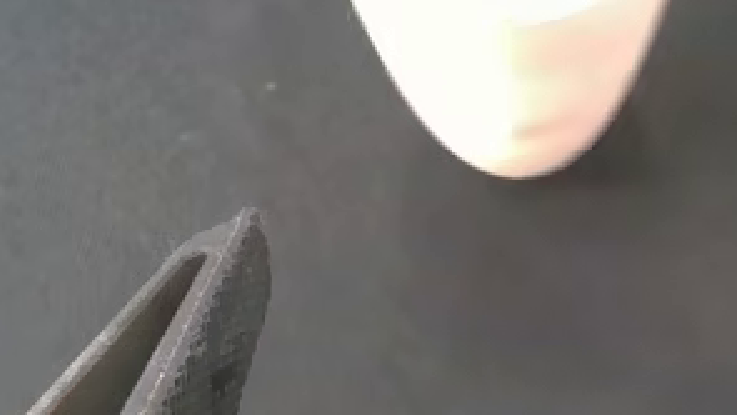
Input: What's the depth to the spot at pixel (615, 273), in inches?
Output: I'd estimate 8.6 in.
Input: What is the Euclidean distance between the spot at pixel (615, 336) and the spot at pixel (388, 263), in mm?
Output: About 67 mm.
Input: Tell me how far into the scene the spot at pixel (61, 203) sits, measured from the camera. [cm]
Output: That's 26.4 cm.
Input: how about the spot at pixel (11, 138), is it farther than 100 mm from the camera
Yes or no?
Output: Yes.
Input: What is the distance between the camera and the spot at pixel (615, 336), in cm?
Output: That's 21.3 cm.
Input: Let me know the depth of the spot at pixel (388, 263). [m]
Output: The depth is 0.234 m.
